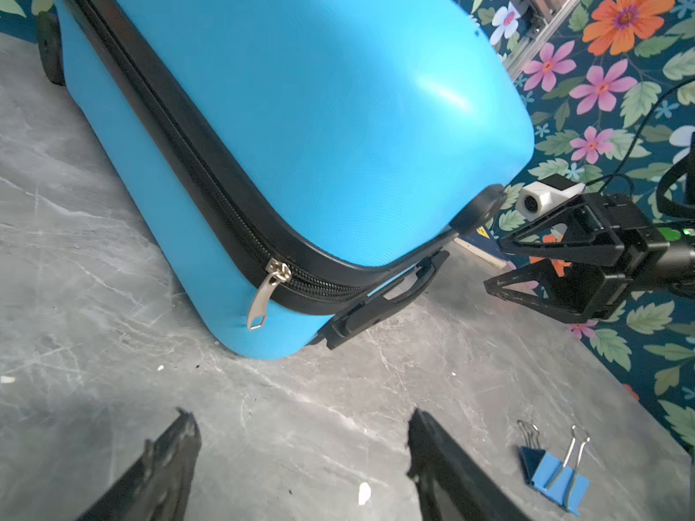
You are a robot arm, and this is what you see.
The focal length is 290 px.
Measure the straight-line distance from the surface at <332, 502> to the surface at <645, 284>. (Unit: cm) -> About 30.0 cm
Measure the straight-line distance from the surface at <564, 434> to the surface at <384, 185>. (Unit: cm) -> About 42.8 cm
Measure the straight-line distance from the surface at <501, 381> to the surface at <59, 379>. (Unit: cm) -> About 42.8 cm
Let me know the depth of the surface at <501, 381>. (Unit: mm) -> About 384 mm
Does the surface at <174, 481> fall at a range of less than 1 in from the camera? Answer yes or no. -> No
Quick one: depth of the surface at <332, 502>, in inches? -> About 7.1 in
